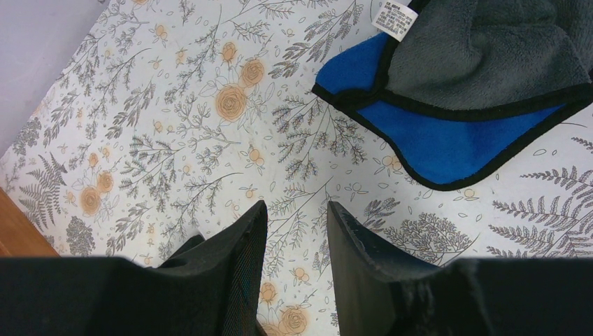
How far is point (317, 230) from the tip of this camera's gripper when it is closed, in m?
0.156

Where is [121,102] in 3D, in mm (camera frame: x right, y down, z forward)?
(-232, -90, 391)

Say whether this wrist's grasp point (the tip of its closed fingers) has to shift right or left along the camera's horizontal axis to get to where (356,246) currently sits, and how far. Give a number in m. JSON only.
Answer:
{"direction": "right", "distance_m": 0.018}

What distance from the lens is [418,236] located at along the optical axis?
26.5 cm

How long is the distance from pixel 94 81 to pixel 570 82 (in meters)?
0.508

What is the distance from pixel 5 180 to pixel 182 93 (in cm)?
38.3

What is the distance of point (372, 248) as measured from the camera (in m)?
0.088

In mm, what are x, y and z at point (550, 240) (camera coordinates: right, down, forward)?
(194, 53, 230)

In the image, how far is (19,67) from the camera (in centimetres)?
40.2

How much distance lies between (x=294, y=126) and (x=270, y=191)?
7.1 cm

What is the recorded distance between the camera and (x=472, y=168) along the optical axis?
239 millimetres

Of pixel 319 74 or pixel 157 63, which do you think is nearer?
pixel 319 74

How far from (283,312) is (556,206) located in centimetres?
26.0

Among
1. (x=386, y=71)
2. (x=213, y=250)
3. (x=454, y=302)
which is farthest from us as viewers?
(x=386, y=71)

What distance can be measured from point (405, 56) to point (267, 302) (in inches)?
10.58

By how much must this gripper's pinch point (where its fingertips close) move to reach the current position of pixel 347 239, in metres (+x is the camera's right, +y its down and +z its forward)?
(0.016, 0.003, -0.055)

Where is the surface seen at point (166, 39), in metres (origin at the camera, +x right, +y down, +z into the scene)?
(-0.159, -0.158, 0.360)

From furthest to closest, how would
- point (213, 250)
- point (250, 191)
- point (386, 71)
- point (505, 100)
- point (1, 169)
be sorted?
point (1, 169), point (250, 191), point (386, 71), point (505, 100), point (213, 250)

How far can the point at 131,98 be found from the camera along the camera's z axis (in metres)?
0.384

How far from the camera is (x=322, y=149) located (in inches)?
11.59

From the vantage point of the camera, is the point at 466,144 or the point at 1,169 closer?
the point at 466,144

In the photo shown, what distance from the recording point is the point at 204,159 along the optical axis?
345 millimetres

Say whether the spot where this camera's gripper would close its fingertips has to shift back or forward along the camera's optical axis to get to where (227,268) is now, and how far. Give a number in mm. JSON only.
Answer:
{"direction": "back", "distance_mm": 78}

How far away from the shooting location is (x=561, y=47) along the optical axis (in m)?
0.197

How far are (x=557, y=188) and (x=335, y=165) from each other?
0.175 m

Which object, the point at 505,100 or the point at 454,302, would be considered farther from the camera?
the point at 505,100

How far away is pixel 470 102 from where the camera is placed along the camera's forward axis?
0.695 feet
